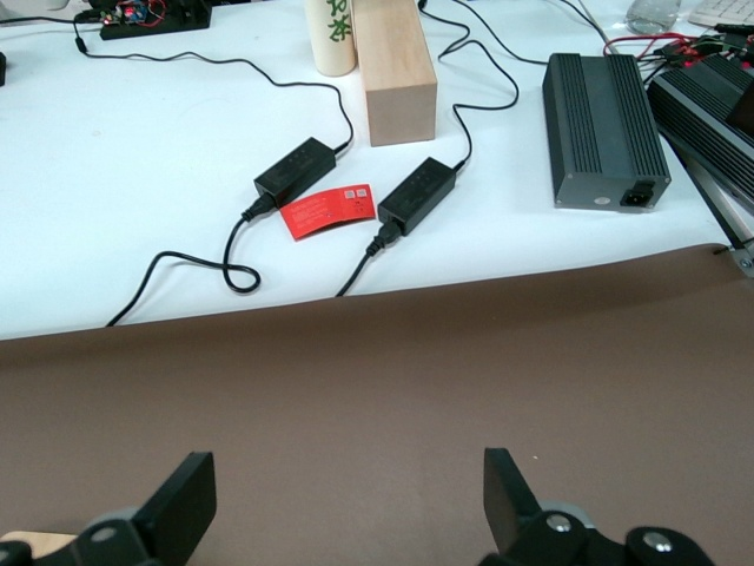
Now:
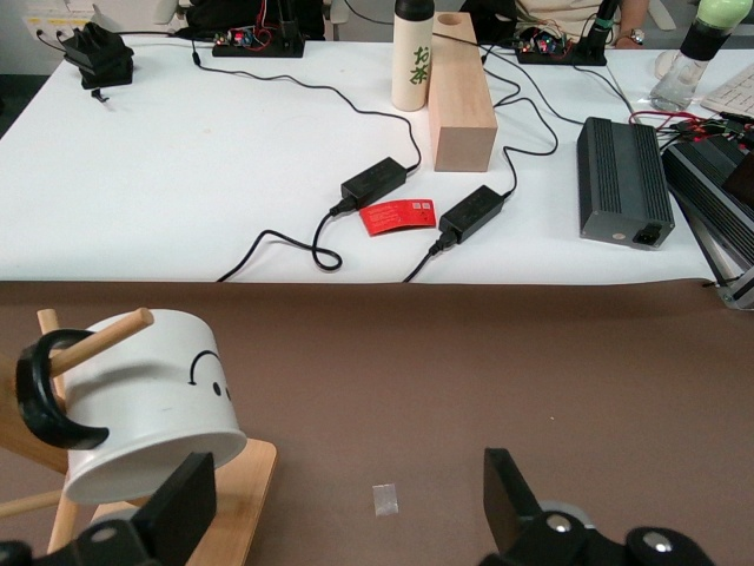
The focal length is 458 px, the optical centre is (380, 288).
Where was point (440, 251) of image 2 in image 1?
[381, 250]
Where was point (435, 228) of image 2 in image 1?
[374, 219]
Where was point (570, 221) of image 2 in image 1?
[541, 188]
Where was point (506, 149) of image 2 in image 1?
[456, 107]
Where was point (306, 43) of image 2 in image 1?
[213, 9]
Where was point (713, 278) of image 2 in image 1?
[726, 241]
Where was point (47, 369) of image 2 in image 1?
out of view
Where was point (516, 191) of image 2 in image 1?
[472, 159]
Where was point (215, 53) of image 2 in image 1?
[104, 36]
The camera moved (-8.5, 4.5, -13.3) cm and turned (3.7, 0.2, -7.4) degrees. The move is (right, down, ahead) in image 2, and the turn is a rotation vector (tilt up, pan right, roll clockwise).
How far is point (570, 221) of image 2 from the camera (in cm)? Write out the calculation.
Same point in image 1: (541, 188)
Lens distortion: small
With the camera's turn undone = (541, 188) rotated by (-3.7, -0.2, 7.4) degrees = (547, 240)
Parallax in x = 547 - 570 = -23 px
Pixels from centre = 547 - 380 = 167 px
Depth = (focal length * move right - pixels from centre * move ahead) / parallax = (458 * (-8.5) - 167 * (-13.3)) / (-23) = (-3893 - (-2221.1)) / (-23) = -1671.9 / (-23) = 72.7 cm
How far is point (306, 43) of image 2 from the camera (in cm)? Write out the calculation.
Same point in image 1: (213, 9)
Lens distortion: small
With the camera's turn undone = (213, 9) rotated by (-3.7, -0.2, 7.4) degrees = (252, 29)
Parallax in x = 252 - 306 = -54 px
Pixels from centre = 252 - 380 = -128 px
Depth = (focal length * move right - pixels from centre * move ahead) / parallax = (458 * (-8.5) - (-128) * (-13.3)) / (-54) = (-3893 - 1702.4) / (-54) = -5595.4 / (-54) = 103.6 cm
